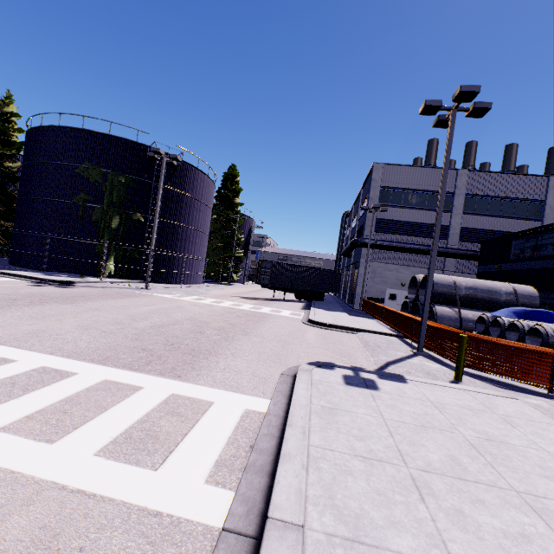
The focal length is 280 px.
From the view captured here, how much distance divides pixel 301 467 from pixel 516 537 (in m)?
2.10

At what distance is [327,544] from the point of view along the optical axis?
2318 mm

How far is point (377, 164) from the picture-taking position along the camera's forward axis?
28.2m

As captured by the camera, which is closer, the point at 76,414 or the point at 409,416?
the point at 76,414

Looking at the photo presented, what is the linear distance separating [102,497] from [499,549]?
3774 mm

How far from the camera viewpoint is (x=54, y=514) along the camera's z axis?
99.6 inches

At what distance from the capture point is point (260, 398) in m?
5.45

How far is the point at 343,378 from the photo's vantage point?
6480mm

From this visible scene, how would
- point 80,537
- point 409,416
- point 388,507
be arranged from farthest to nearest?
point 409,416 → point 388,507 → point 80,537

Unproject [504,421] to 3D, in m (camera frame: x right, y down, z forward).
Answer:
(4.38, 2.78, 5.34)

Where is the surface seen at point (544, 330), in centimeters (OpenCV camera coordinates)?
(939, 187, 971)

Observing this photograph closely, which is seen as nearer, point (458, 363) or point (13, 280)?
point (458, 363)

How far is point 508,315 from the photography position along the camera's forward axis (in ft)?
41.4

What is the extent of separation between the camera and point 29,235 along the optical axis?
23.6m

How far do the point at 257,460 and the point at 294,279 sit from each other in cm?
2479

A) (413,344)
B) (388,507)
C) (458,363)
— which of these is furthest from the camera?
(413,344)

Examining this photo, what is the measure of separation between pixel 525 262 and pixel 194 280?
28.8 metres

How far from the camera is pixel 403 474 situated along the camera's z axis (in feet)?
11.0

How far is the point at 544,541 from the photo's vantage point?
266 cm

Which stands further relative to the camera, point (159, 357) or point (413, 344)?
point (413, 344)

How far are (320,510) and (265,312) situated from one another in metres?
15.0

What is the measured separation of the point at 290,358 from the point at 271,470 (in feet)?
16.5

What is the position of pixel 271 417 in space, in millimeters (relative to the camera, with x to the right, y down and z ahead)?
(-94, 2357, 4641)
